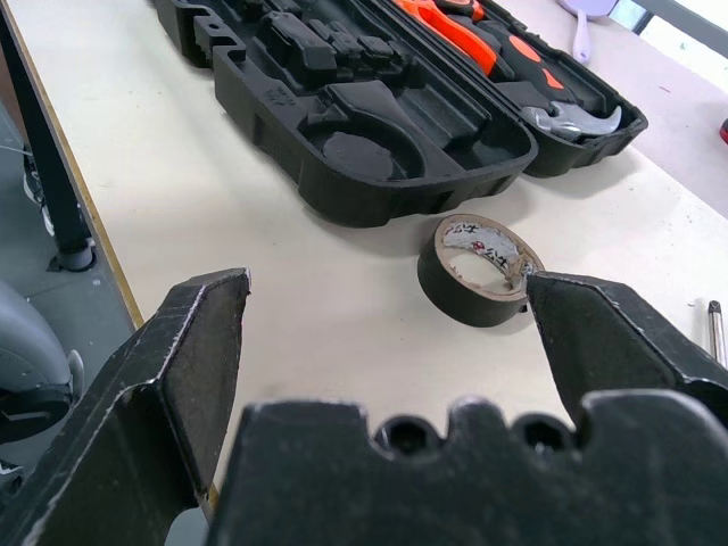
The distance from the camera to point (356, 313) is 16.4 cm.
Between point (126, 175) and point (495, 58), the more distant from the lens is point (495, 58).
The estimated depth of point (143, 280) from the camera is 14.7 cm.
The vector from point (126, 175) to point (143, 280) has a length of 5.3 cm.
